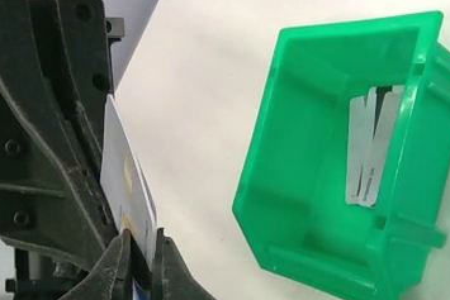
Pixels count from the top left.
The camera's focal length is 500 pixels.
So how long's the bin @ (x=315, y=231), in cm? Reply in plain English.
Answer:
The actual length of the bin @ (x=315, y=231) is close to 18.5 cm.
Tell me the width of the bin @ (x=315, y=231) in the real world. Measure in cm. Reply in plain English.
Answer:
The real-world width of the bin @ (x=315, y=231) is close to 12.9 cm.
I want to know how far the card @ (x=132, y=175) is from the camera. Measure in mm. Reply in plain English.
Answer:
The card @ (x=132, y=175) sits 151 mm from the camera.
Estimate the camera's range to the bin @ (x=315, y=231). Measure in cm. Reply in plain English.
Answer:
Relative to the camera, the bin @ (x=315, y=231) sits at a depth of 39.9 cm.
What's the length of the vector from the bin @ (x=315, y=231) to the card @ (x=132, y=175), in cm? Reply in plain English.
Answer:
Between the bin @ (x=315, y=231) and the card @ (x=132, y=175), the distance is 28.3 cm.
